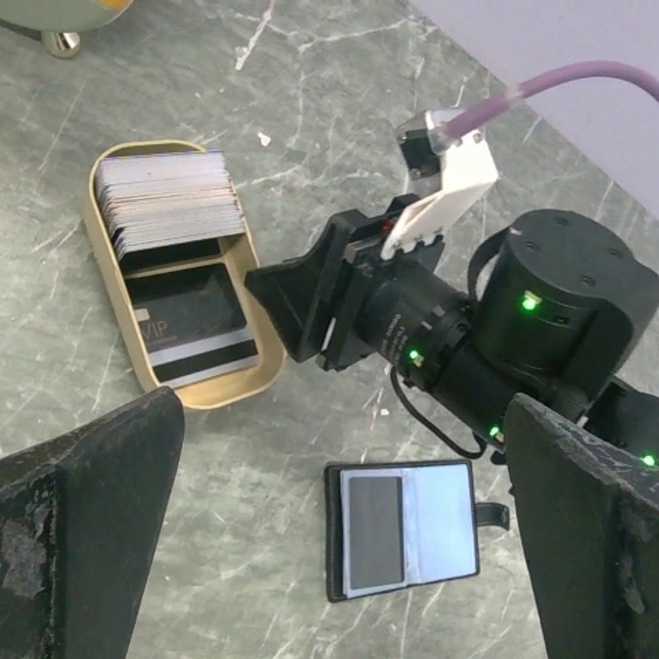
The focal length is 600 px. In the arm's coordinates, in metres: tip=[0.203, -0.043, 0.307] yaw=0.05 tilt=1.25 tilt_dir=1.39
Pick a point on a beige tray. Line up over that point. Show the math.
Beige tray: at (216, 391)
Going straight down, the gripper lands at: (97, 464)
Gap right in the image ≈ 0.075 m
Gap up in the image ≈ 0.056 m
Image right, in the arm's axes = (cos(yaw), sin(yaw)) = (cos(0.05), sin(0.05)) = (0.999, 0.050)
Image up, in the arm's axes = (-sin(yaw), cos(yaw)) = (-0.050, 0.999)
Move = gap right × image right + gap up × image up = 0.075 × (0.999, 0.050) + 0.056 × (-0.050, 0.999) = (0.072, 0.060) m
Goal = tip + move = (0.203, -0.043) + (0.072, 0.060) = (0.275, 0.017) m
Length of the move = √(0.072² + 0.060²) = 0.094 m
Lined up to begin with (within 0.02 m)? 0.094 ≥ 0.02, so no
